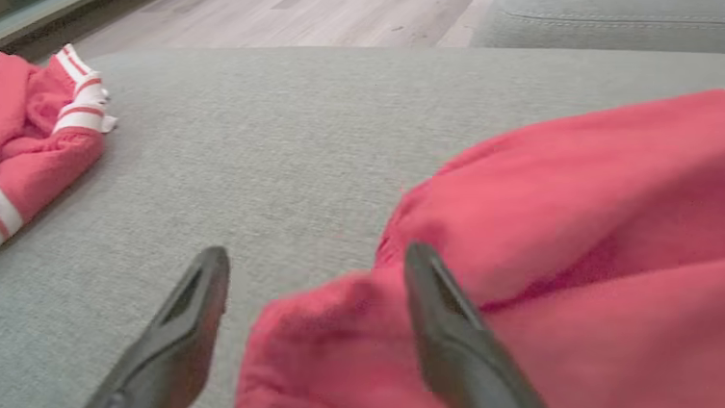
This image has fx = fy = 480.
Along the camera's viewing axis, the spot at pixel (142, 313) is 0.19 meters out.
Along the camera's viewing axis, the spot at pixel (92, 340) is 0.18 meters out.
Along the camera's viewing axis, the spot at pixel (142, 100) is 0.35 meters out.
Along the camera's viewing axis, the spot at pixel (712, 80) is 0.28 meters out.
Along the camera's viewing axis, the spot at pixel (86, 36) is 1.87 meters out.
